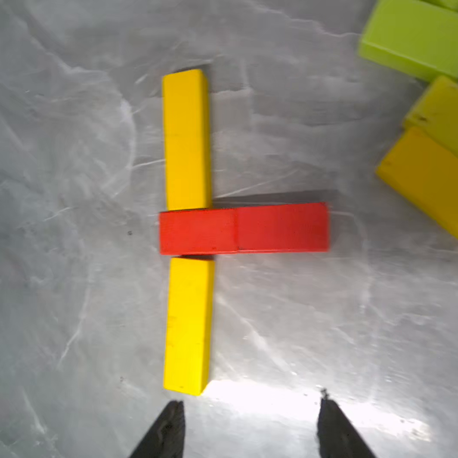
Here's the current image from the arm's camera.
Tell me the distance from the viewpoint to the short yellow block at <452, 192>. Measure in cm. 16.5 centimeters
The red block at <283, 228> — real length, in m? 0.058 meters
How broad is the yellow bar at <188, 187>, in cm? 3.2 centimeters
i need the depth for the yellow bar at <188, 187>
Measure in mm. 205 millimeters
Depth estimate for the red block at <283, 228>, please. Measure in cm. 18.8 centimeters
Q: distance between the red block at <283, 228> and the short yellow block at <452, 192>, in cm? 9.7 centimeters
